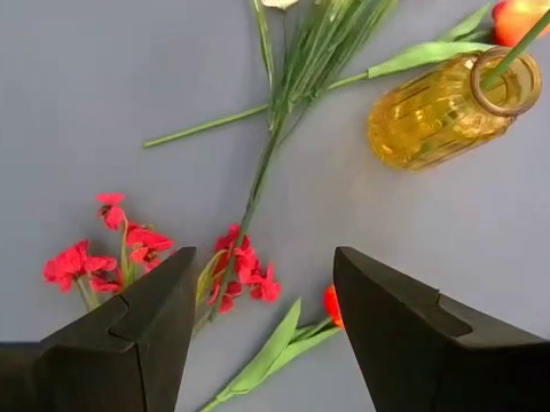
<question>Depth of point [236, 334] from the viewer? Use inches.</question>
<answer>~10.9in</answer>
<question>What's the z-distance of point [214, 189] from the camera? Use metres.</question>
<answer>~0.280m</answer>
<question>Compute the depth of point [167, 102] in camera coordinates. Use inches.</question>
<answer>~11.0in</answer>
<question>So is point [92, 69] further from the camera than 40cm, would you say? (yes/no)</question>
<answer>no</answer>
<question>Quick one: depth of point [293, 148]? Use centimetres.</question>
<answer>~28.8cm</answer>
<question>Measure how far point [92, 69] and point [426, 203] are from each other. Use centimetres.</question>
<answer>~28.0cm</answer>
